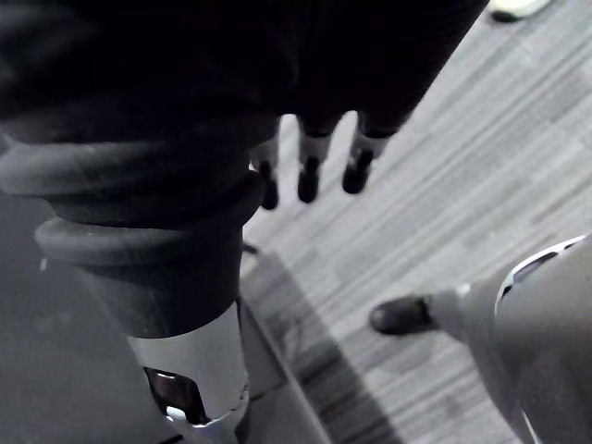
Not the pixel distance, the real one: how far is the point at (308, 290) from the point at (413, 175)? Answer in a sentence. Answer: The direct distance between the point at (308, 290) and the point at (413, 175) works out to 33 cm.
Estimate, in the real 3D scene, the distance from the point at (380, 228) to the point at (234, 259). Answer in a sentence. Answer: The real-world distance between the point at (380, 228) and the point at (234, 259) is approximately 54 cm.
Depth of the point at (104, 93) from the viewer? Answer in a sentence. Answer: Measured from the camera, the point at (104, 93) is 4 cm away.
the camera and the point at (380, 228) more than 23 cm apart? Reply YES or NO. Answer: YES
